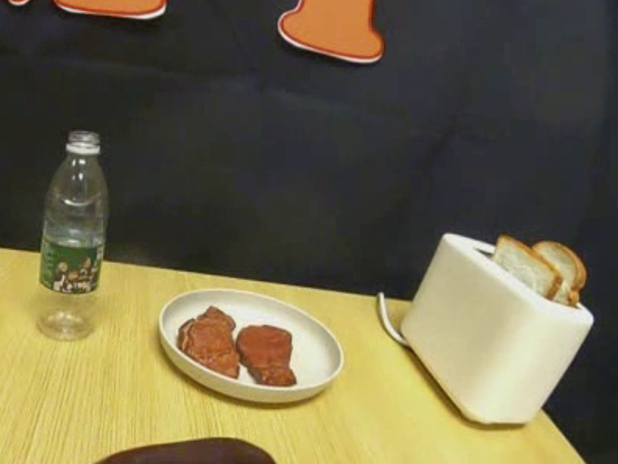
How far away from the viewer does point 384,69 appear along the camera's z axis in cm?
70.9

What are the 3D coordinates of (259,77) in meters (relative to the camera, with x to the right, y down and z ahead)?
(-0.051, -0.236, 0.660)

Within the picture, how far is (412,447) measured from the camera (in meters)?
0.416

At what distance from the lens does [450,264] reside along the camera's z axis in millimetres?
581

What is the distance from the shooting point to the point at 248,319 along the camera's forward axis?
563 mm

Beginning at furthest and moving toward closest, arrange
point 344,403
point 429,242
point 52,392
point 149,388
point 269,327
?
1. point 429,242
2. point 269,327
3. point 344,403
4. point 149,388
5. point 52,392

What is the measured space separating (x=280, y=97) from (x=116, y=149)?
0.240 metres

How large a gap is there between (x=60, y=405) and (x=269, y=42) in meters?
0.565

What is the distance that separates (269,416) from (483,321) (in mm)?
247

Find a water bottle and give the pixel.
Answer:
(71, 233)

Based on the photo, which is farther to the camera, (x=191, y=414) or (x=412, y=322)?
(x=412, y=322)

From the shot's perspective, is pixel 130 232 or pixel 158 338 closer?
pixel 158 338

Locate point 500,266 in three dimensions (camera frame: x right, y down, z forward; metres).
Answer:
(0.214, 0.033, 0.524)

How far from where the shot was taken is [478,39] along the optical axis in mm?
739

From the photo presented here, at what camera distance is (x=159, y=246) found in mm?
698

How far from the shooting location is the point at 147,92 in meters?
0.621

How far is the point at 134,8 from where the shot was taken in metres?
0.577

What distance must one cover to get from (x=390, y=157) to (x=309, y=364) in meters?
0.394
